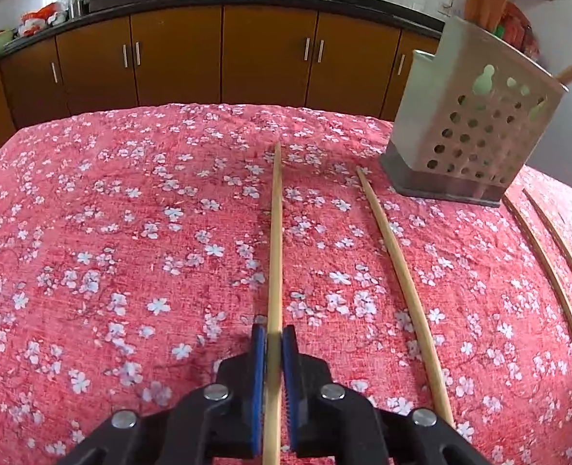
Question: how far away is the point at 352,148 from the point at 354,244
(1) 5 inches
(2) 9 inches
Answer: 1

Question: How far from the camera would you say the point at 240,242 is?
(1) 6 inches
(2) 3 inches
Answer: 1

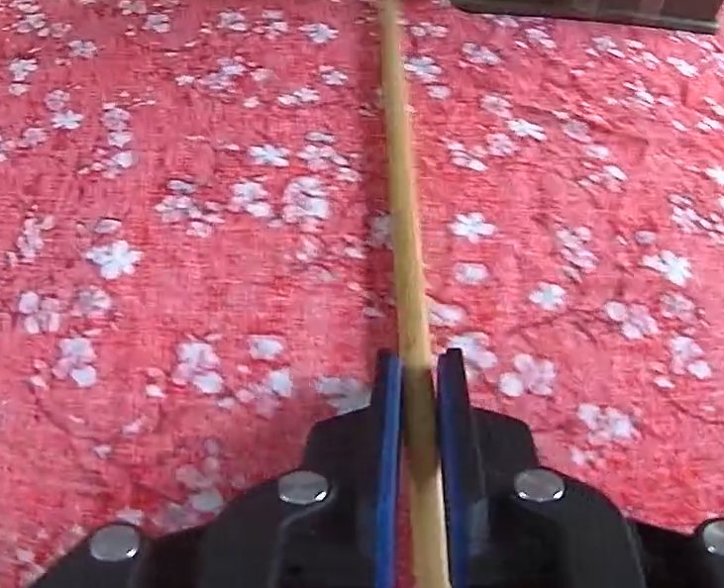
Question: how far away is the point at 521,446 from the point at 132,81
(1) 6 inches
(2) 30 inches
(3) 18 inches
(4) 11 inches
Answer: 1

Question: How far from the camera would you say the point at 132,81 is?
(1) 7 inches
(2) 14 inches
(3) 5 inches
(4) 10 inches
Answer: 1

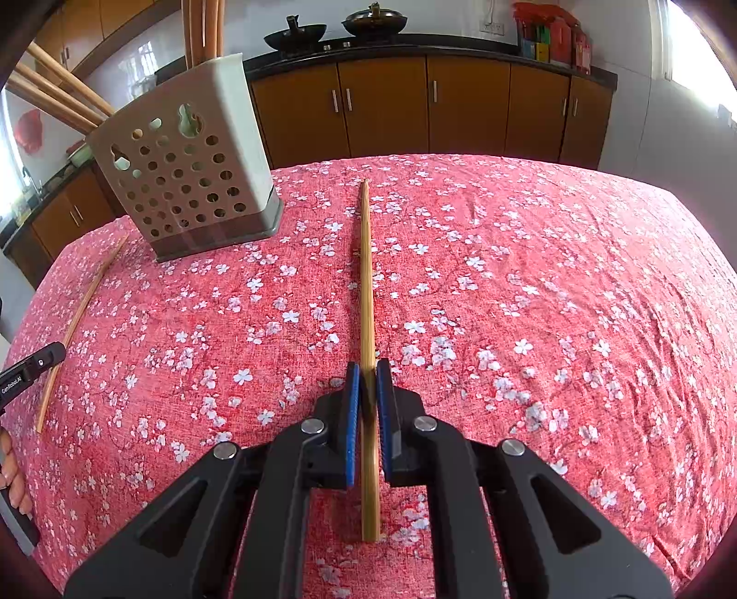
Question: how far away is the point at 448,425 from the point at 227,122
(1) 17 inches
(2) 25 inches
(3) 11 inches
(4) 8 inches
Answer: 4

Question: How far from the camera would you say the point at 448,425 is?
(1) 3 inches
(2) 2 inches
Answer: 1

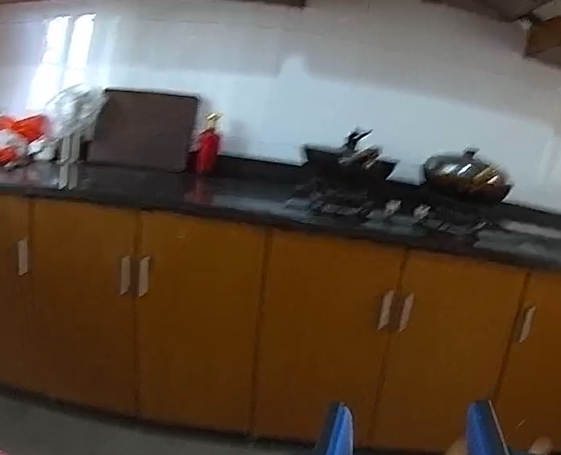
Question: how far away is the point at 10,290 from the point at 224,256
(1) 30 inches
(2) 20 inches
Answer: 1

Question: How far from the camera would you say the point at 243,370 is?
(1) 56 inches
(2) 31 inches
Answer: 1

